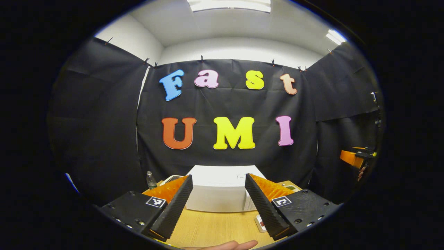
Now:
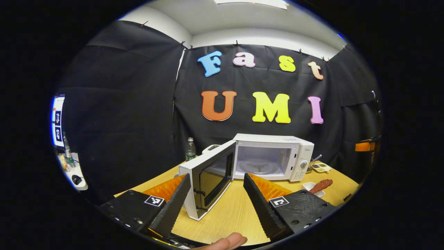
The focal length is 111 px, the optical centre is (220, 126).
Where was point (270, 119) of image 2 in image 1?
[233, 146]
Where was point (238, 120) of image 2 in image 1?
[199, 148]
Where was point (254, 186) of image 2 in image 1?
on the gripper
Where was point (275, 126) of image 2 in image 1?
[238, 152]
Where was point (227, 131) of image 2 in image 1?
[189, 159]
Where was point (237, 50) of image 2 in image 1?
[201, 67]
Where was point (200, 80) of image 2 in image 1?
[161, 105]
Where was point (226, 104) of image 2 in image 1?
[186, 132]
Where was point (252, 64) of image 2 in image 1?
[215, 84]
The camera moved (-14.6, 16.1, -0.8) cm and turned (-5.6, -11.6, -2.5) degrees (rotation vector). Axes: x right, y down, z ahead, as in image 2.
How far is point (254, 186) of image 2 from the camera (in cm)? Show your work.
Same point in image 1: it moves with the camera, so can't triangulate
Depth ~ 10.4 cm
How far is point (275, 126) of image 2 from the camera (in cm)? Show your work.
Same point in image 1: (238, 152)
Lens distortion: too large to triangulate
Depth ~ 81.8 cm
